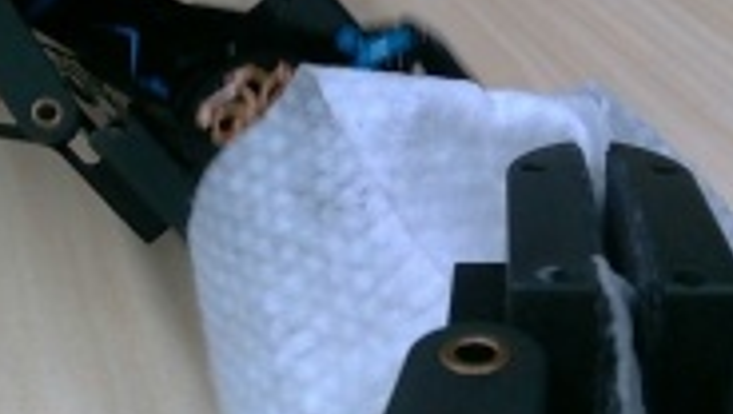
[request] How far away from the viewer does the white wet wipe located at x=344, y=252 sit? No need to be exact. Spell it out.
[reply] one hundred thirteen millimetres
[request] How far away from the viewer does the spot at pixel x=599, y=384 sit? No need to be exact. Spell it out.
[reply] seventy-seven millimetres
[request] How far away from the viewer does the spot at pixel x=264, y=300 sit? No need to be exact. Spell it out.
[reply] one hundred twenty-two millimetres
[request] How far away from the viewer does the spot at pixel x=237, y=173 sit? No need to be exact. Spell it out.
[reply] one hundred thirty millimetres
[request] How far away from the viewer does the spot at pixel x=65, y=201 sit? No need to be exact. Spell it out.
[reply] two hundred fifty-one millimetres
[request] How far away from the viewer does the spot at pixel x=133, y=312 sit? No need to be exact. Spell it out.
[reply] two hundred nineteen millimetres
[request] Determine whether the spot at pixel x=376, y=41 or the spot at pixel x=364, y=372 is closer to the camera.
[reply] the spot at pixel x=364, y=372
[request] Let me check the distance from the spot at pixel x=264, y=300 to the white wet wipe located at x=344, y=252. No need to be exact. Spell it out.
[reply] sixteen millimetres
